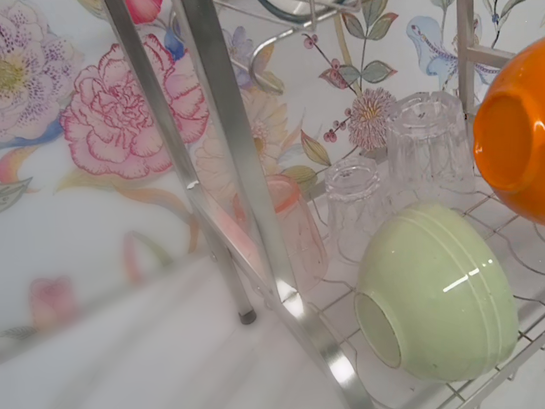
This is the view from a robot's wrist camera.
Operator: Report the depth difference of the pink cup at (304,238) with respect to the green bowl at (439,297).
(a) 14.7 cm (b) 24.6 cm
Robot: a
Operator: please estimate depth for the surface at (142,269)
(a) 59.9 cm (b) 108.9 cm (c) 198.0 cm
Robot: a
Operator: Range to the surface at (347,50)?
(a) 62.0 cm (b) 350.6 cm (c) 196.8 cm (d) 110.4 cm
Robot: a
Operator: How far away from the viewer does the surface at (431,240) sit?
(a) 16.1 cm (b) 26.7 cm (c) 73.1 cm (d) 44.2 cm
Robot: b
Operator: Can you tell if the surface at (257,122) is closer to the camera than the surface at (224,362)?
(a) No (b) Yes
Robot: a
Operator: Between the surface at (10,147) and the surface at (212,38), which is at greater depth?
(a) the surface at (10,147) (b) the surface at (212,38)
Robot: a
